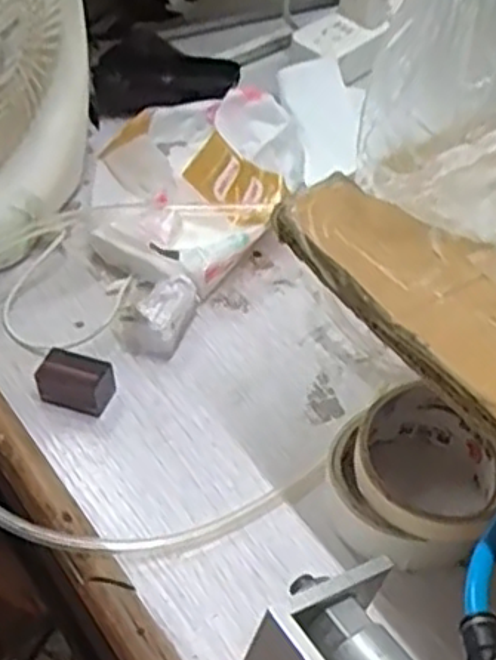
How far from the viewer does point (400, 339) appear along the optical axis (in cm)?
30.7

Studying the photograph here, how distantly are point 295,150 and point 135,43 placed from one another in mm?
211

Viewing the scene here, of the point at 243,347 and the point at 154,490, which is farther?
the point at 243,347

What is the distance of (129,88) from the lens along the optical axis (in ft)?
2.235

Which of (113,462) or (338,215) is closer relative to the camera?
(338,215)

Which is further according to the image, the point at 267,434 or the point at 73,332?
the point at 73,332

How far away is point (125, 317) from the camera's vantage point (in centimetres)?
48.9

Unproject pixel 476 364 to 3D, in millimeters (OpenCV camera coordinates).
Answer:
(80, 13, 295)

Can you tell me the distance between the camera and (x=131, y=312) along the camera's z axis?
48.7cm

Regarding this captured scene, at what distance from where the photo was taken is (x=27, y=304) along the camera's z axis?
0.535 meters

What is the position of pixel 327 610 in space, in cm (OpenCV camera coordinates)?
(3.0, 10.5, 30.1)

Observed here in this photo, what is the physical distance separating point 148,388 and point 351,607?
0.690ft

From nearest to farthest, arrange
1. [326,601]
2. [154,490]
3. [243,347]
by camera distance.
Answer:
[326,601], [154,490], [243,347]

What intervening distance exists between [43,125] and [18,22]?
0.081 meters

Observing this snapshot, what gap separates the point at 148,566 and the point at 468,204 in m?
0.221

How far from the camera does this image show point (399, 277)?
1.079ft

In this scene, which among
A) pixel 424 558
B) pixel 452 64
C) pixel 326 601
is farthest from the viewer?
pixel 424 558

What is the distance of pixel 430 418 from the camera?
44.3 cm

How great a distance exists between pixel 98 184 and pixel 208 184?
0.081 m

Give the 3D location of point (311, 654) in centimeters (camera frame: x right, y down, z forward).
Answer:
(2.2, 11.2, 27.3)

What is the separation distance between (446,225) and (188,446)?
0.189 meters

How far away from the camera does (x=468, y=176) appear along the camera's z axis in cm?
35.2

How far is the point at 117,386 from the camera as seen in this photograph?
0.474 m
